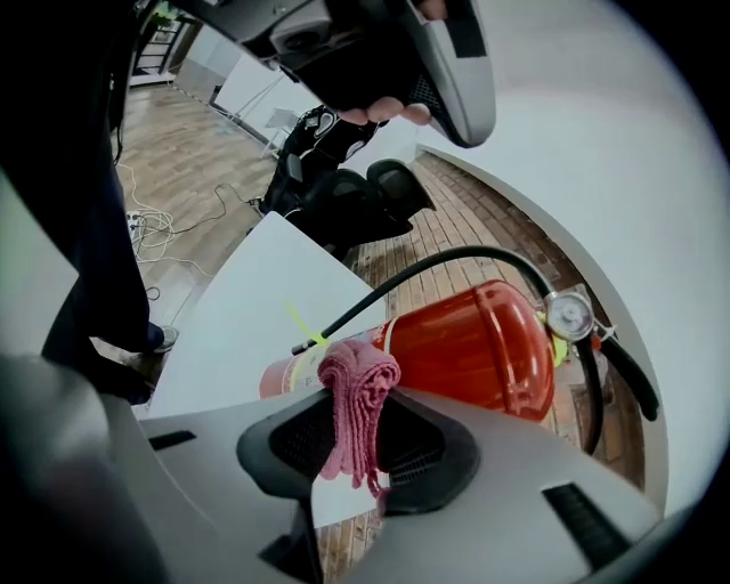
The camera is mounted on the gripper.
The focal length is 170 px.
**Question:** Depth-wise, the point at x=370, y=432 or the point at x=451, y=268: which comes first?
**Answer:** the point at x=370, y=432

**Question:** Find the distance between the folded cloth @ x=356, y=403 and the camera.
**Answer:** about 82 millimetres

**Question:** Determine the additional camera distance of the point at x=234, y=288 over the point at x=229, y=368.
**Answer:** about 60 millimetres

